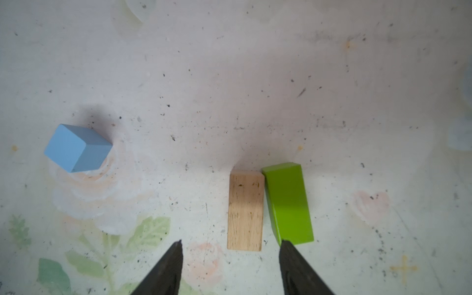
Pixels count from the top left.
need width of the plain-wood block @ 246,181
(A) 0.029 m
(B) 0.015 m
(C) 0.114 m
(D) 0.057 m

(A)

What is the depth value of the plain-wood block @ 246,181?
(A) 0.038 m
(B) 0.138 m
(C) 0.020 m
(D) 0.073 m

(B)

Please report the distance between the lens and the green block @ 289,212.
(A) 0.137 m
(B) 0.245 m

(A)

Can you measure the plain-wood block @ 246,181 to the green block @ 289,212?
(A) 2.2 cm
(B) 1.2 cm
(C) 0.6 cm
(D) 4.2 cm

(D)

